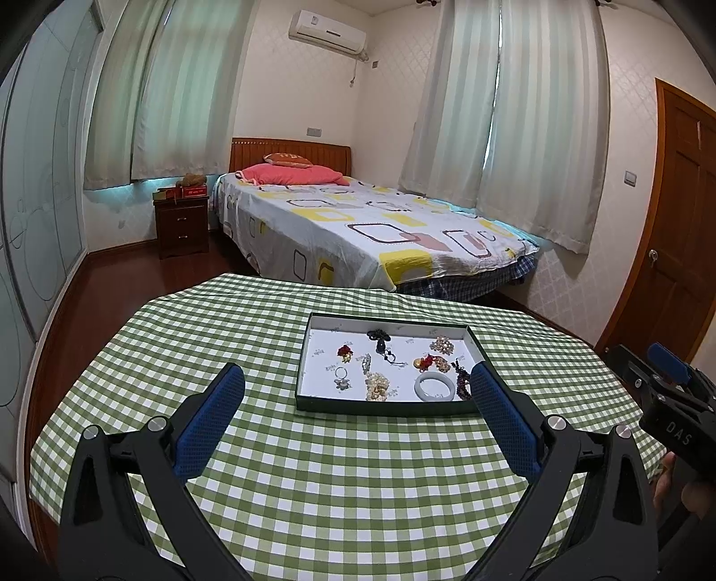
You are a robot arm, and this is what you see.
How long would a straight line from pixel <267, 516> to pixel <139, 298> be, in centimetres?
That's roughly 168.0 cm.
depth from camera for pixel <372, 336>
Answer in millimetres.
It's 531 mm away.
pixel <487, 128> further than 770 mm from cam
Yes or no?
yes
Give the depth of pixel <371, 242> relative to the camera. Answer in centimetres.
Depth: 85.6 cm.
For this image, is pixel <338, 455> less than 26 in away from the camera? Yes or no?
yes
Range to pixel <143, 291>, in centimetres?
The camera is 137.9 cm from pixel <143, 291>.
